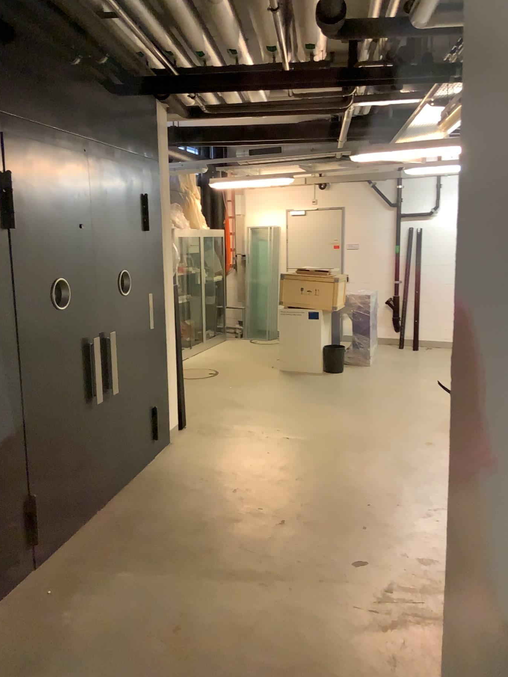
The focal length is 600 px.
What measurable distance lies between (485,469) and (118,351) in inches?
158

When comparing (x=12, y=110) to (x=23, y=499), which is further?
(x=23, y=499)

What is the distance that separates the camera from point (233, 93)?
3.48 m

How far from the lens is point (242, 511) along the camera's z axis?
412 centimetres

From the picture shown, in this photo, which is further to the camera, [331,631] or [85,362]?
[85,362]

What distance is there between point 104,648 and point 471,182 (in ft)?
9.07

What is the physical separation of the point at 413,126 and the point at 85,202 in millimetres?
2377

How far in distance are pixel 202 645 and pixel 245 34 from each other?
3.20 metres

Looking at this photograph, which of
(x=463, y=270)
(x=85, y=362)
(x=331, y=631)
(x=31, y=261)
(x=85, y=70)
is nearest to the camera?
(x=463, y=270)

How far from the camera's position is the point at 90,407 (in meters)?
4.03

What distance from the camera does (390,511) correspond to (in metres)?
4.02

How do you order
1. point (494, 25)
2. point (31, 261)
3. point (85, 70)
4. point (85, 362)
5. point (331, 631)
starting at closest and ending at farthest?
point (494, 25)
point (85, 70)
point (331, 631)
point (31, 261)
point (85, 362)

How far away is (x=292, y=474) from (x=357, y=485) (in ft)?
1.73

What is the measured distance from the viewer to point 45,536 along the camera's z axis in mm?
3544

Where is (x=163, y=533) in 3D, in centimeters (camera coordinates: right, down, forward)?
(-58, 124, 383)

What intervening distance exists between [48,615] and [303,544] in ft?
4.85

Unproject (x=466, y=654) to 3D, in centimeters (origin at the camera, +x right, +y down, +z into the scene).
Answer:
(30, 44, 85)

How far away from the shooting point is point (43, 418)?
137 inches

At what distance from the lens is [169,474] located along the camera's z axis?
476cm

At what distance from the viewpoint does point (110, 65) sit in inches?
87.5

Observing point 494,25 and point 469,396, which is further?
point 469,396

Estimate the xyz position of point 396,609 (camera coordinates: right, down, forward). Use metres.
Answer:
(0.71, 1.35, 3.00)

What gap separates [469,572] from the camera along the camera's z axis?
815mm
